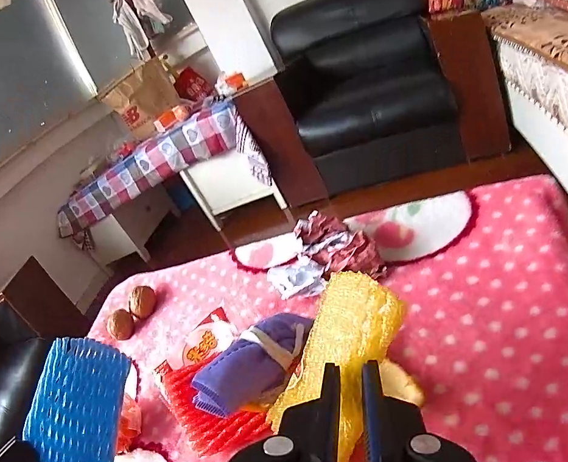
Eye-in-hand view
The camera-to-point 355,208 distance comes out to 137 centimeters.
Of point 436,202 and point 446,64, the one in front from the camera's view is point 436,202.
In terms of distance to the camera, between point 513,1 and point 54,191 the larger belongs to point 54,191.
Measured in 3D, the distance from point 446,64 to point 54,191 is 205 centimeters.
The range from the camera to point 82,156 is 210 centimeters.
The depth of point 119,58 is 206 centimeters.
